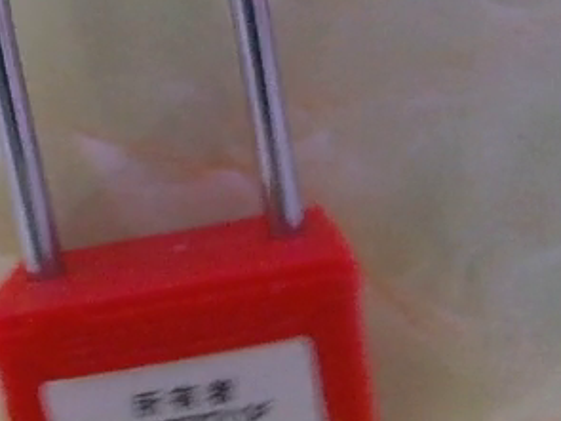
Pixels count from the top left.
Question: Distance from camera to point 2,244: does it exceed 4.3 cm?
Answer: Yes.

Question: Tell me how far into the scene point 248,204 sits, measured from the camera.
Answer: 9.1 cm.

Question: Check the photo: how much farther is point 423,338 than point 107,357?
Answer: 2.5 cm.

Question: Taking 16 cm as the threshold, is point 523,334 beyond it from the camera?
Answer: No.

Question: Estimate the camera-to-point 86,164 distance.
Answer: 8.8 cm.

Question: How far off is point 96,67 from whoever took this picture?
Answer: 8.5 cm.

